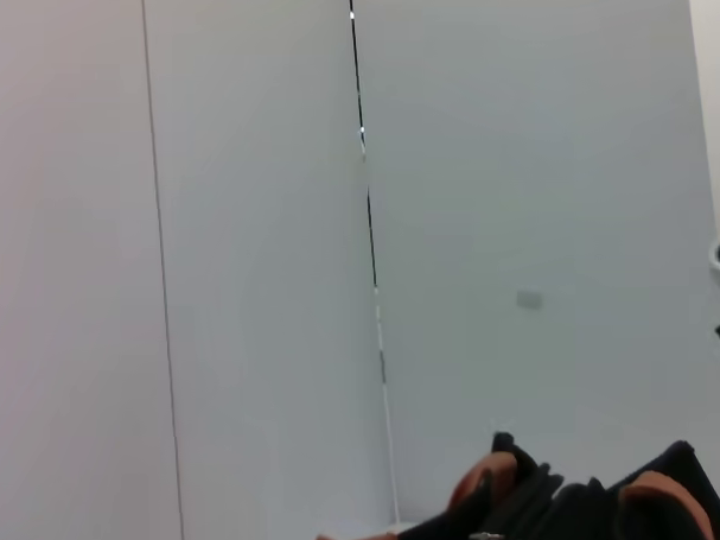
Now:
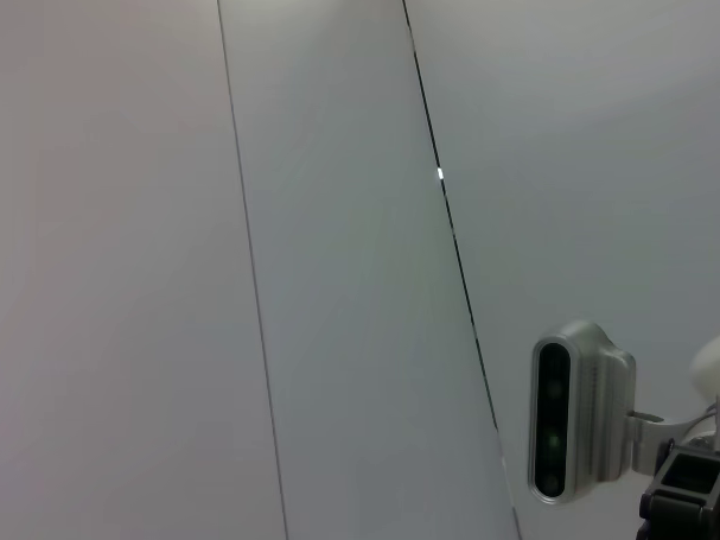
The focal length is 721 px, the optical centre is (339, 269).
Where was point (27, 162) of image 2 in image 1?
out of view
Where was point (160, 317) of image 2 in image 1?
[41, 125]
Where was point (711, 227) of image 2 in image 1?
[607, 105]
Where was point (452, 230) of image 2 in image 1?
[356, 76]
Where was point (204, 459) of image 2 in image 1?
[85, 284]
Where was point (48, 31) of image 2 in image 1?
out of view
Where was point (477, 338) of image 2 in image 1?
[367, 191]
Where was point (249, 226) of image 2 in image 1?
[146, 36]
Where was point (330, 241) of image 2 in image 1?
[232, 68]
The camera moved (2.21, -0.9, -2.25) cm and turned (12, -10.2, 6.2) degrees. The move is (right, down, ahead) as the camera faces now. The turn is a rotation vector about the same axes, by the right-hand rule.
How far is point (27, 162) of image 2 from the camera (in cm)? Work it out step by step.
In image 1: out of view, so can't triangulate
Estimated depth ≈ 48.3 cm
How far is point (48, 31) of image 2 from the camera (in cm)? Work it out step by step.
In image 1: out of view, so can't triangulate
Estimated depth ≈ 52.4 cm
